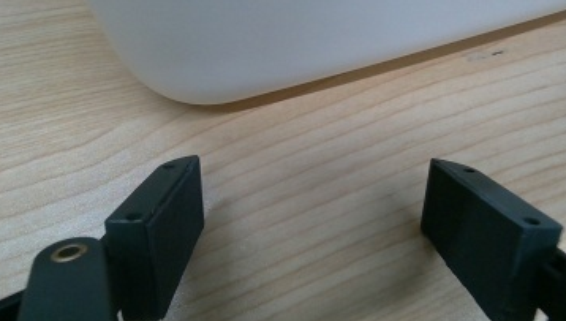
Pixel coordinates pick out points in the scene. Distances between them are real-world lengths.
Based on this photo, what's the distance between pixel (413, 103) and pixel (459, 125)?
Answer: 0.7 inches.
Work out how far pixel (464, 171) is from the camera's viewpoint.
A. 1.6 inches B. 3.2 inches
Answer: B
So how far away from us is pixel (413, 103) in this picture?
A. 5.1 inches B. 7.4 inches
Answer: A
For the log: distance between pixel (476, 245) and pixel (464, 171)?
Answer: 0.7 inches.
Of pixel (372, 41) and pixel (476, 245), which sits deeper in the scene?
A. pixel (476, 245) B. pixel (372, 41)
Answer: B
